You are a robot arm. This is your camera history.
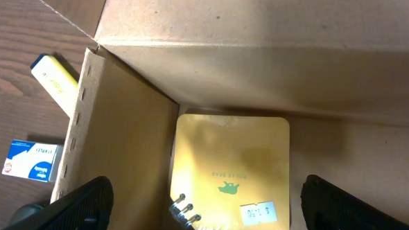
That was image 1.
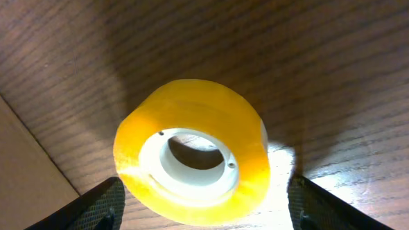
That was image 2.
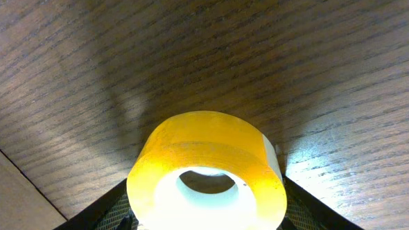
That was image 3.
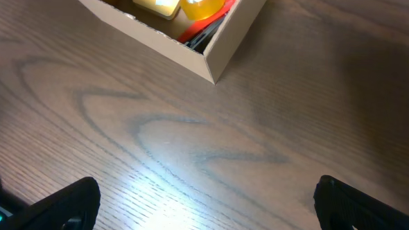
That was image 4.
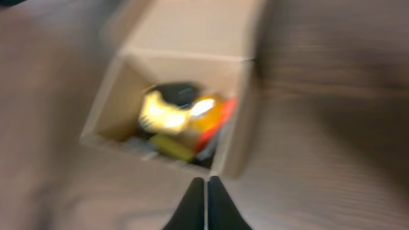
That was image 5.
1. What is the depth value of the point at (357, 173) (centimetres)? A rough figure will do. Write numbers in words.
Twenty-seven centimetres
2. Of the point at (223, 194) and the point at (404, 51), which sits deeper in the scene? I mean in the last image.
The point at (404, 51)
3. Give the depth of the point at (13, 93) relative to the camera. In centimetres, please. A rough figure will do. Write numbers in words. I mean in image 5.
Fifty-four centimetres
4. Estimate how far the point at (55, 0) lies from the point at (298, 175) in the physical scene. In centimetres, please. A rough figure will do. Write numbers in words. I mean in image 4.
Forty-two centimetres
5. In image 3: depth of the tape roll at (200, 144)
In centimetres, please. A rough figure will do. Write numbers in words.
Seven centimetres
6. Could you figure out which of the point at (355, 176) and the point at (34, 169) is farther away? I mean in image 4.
The point at (34, 169)
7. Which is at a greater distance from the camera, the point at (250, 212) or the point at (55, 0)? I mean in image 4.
The point at (55, 0)
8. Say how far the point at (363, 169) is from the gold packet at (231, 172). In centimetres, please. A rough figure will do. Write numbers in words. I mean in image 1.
Nine centimetres
